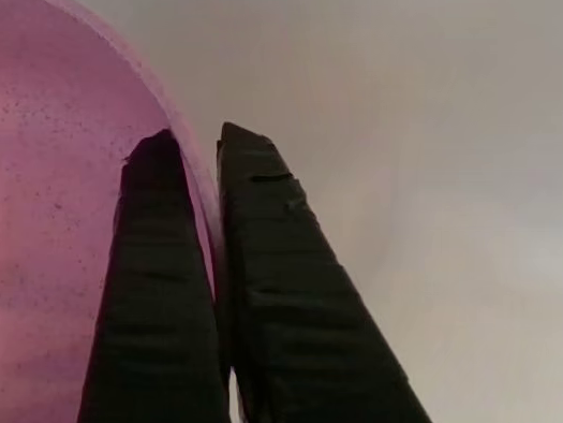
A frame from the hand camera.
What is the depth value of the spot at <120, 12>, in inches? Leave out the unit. 8.8
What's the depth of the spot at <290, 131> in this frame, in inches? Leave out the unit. 8.7
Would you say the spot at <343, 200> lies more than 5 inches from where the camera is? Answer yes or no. Yes
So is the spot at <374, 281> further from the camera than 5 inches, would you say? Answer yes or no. Yes
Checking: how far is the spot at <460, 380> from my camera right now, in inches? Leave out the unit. 9.1
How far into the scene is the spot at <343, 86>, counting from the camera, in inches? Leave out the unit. 8.3
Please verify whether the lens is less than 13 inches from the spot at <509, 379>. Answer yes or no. Yes
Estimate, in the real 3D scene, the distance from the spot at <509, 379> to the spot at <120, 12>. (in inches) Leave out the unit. 6.6
